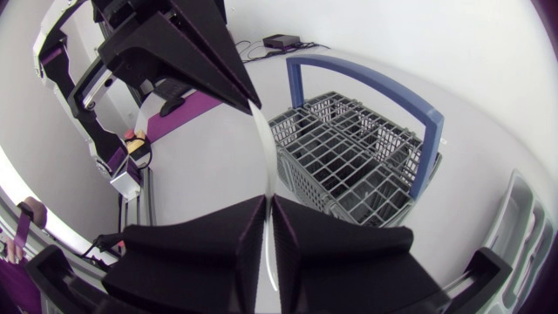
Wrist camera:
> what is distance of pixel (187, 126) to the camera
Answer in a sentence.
The camera is 61.3 cm from pixel (187, 126).
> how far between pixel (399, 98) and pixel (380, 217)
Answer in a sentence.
I get 10.5 cm.
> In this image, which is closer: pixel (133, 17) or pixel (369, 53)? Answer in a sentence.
The closer one is pixel (133, 17).
